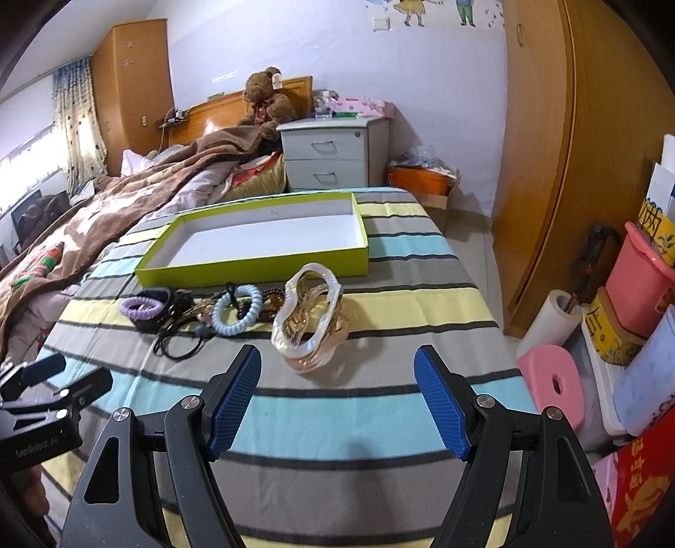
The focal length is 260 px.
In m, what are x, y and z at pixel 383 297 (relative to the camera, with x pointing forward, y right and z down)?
(0.236, 0.044, 0.013)

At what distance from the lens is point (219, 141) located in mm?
1021

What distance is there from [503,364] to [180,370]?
0.264 metres

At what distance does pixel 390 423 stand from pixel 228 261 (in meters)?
0.202

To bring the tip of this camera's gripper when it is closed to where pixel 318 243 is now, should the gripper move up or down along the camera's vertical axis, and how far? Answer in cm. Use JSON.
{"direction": "up", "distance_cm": 8.6}

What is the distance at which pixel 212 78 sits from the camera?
1342mm

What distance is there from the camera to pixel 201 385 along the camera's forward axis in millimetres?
173

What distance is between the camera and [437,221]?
1.192 metres

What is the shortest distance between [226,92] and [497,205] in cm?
192.8

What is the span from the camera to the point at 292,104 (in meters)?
1.190

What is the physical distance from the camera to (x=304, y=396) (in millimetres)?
167

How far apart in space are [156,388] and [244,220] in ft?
0.898

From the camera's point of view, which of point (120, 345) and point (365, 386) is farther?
point (120, 345)

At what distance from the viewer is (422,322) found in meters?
0.210

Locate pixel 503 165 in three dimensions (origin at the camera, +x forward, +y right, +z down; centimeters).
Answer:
(100.3, 84.1, -59.3)

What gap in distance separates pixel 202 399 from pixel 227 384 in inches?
0.45

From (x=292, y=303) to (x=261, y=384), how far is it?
66mm

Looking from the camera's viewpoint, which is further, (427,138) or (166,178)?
(427,138)

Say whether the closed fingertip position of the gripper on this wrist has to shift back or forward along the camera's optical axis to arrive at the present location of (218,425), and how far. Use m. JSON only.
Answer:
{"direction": "back", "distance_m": 0.064}

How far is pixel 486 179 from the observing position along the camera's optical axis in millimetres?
1166

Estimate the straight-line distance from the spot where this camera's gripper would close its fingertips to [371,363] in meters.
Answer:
0.065

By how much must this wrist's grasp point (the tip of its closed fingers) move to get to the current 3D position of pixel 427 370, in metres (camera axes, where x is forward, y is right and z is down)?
(-0.031, 0.037, 0.000)

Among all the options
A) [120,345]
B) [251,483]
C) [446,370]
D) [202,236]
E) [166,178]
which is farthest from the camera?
[166,178]

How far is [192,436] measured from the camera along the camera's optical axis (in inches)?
2.20

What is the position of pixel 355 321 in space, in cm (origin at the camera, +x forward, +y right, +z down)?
(21.7, 1.6, 3.2)

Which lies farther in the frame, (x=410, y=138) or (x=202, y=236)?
(x=410, y=138)

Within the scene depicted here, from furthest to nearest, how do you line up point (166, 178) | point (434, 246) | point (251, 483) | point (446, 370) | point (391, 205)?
point (166, 178) → point (391, 205) → point (434, 246) → point (251, 483) → point (446, 370)
